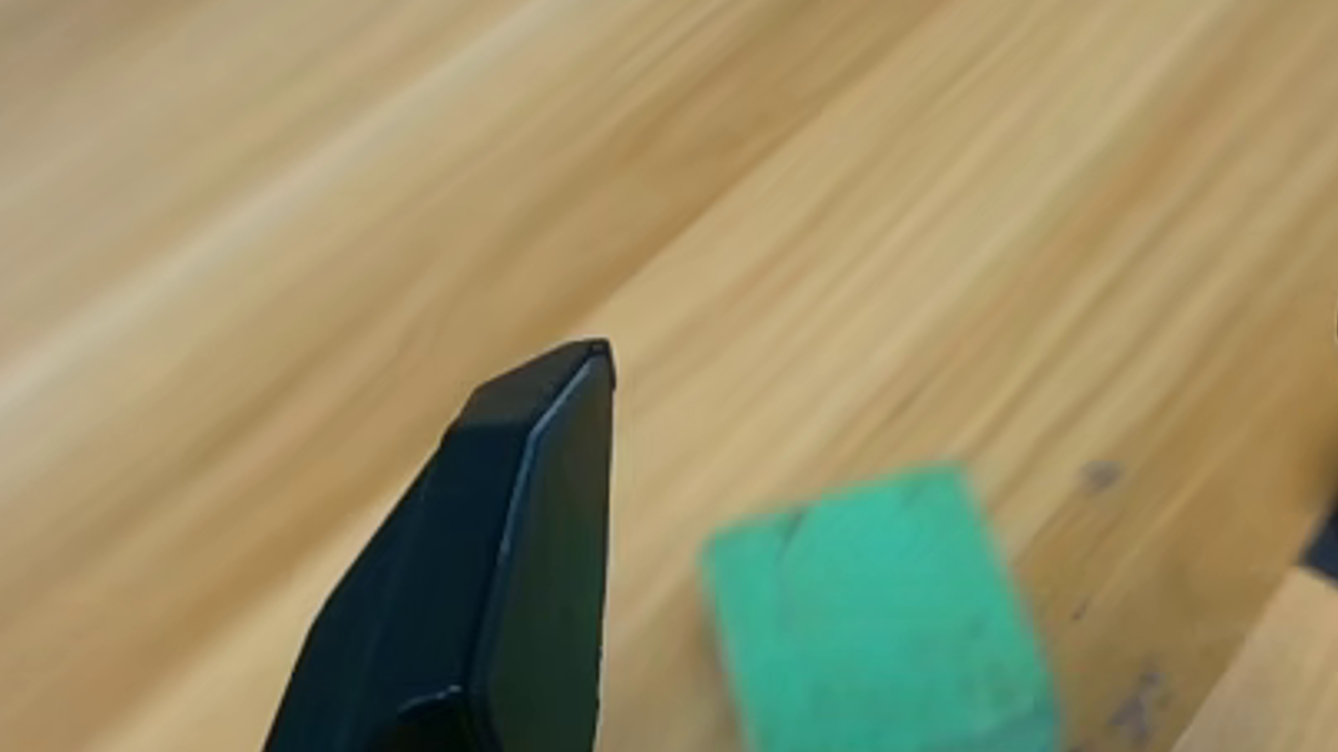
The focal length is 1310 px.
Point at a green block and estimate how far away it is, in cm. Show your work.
Pixel: (879, 644)
Edge pixels: (736, 714), (1030, 622)
Size in the image = √((1030 − 736)² + (714 − 622)²) = 308 px
Actual size ≈ 4.0 cm
Distance from the camera = focal length × actual size ÷ size in the image = 1310 × 4.0 ÷ 308 = 17.0 cm
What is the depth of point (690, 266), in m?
0.273
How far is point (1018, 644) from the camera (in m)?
0.171
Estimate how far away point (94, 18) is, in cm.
34.5
